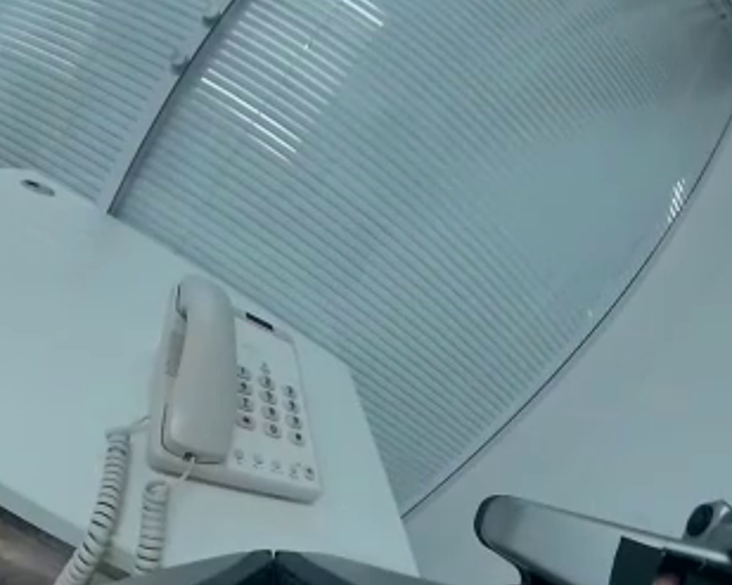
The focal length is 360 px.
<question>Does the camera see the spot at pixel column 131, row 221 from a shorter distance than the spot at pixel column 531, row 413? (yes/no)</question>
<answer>yes</answer>
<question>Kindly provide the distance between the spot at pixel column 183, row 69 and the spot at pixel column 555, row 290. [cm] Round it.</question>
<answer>Straight-line distance, the spot at pixel column 183, row 69 to the spot at pixel column 555, row 290: 91 centimeters.</answer>
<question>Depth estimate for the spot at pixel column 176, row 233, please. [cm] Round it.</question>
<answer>The spot at pixel column 176, row 233 is at a depth of 66 centimeters.</answer>
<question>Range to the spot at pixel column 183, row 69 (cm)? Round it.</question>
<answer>The z-distance from the camera to the spot at pixel column 183, row 69 is 58 centimeters.</answer>
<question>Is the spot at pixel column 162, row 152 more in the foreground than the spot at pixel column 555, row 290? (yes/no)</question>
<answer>yes</answer>
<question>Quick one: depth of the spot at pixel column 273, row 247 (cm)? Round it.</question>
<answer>In this image, the depth of the spot at pixel column 273, row 247 is roughly 71 centimeters.</answer>
